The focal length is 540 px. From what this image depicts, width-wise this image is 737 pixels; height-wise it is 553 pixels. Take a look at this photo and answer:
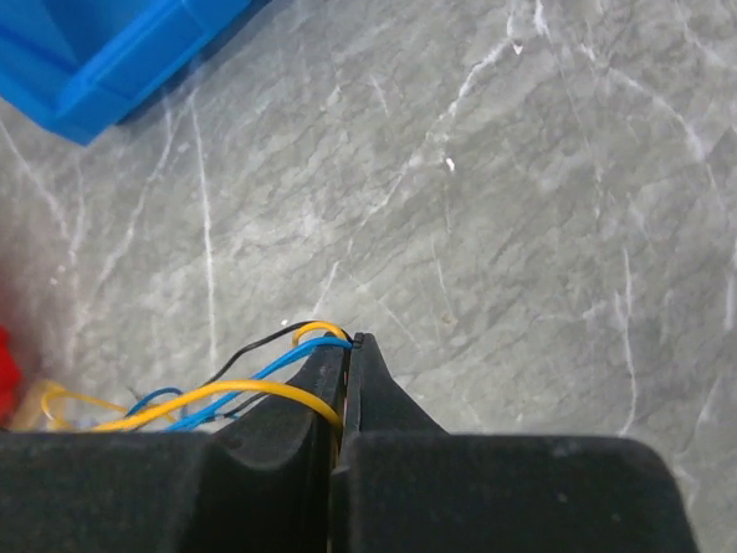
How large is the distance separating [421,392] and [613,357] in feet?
0.317

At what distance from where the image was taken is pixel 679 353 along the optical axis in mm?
251

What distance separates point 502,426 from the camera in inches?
10.68

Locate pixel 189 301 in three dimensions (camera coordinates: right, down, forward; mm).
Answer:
(-112, 16, 336)

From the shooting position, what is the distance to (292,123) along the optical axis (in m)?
0.329

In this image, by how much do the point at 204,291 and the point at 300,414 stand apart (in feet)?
0.861

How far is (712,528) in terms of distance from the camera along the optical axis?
0.239 meters

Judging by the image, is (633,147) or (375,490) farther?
(633,147)

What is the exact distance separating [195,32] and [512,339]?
10.03 inches

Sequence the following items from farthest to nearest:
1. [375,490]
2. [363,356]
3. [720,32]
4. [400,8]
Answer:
[400,8]
[720,32]
[363,356]
[375,490]

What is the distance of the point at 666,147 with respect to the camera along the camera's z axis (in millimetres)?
264

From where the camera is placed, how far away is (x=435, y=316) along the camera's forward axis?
288 millimetres

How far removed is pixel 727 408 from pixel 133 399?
32.8 cm

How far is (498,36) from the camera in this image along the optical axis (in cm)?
29.6

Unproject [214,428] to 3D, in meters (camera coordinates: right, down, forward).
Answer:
(-0.092, 0.090, 0.321)

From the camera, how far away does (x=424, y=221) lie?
0.296 metres

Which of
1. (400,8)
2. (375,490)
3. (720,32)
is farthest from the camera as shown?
(400,8)

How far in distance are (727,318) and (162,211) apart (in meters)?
0.324

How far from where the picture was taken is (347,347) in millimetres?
130

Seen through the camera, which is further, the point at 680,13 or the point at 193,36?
the point at 193,36

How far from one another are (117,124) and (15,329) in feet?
0.528

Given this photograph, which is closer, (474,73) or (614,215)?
(614,215)

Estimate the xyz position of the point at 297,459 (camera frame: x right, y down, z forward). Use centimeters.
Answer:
(-0.9, 2.2, 6.6)
